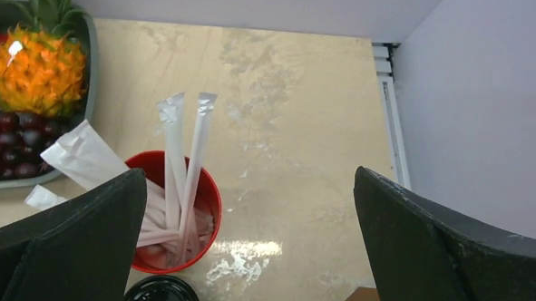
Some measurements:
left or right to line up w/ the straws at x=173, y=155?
Left.
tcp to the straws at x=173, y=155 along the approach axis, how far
3.9 inches.
